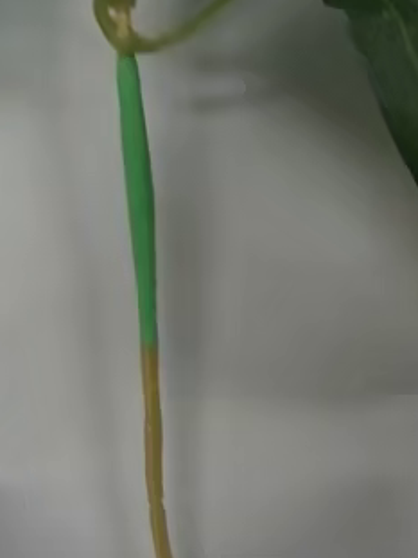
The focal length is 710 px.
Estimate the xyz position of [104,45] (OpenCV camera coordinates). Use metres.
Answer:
(-0.018, -0.039, 0.115)

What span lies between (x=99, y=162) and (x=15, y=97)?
0.02m

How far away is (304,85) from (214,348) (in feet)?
0.16

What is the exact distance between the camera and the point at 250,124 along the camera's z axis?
0.388ft

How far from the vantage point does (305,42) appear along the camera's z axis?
0.12m

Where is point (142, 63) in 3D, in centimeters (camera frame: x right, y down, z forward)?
(-1.1, -3.6, 11.5)

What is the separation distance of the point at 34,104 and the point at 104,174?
0.02 meters

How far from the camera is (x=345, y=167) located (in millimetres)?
120

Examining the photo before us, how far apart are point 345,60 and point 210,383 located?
6.1 centimetres

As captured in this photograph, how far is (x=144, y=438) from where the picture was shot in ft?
0.42

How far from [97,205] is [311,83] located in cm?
4.2

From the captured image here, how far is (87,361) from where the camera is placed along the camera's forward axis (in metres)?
0.13

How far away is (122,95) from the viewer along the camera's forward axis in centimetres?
11.4

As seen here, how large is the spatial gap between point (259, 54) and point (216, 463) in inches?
2.83

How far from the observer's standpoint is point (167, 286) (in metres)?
0.12

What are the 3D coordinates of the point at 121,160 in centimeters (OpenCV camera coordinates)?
(-1.5, -2.0, 11.9)

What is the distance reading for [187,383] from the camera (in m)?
0.13

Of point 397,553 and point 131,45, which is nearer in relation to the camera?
point 131,45

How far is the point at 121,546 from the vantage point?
13.2 cm
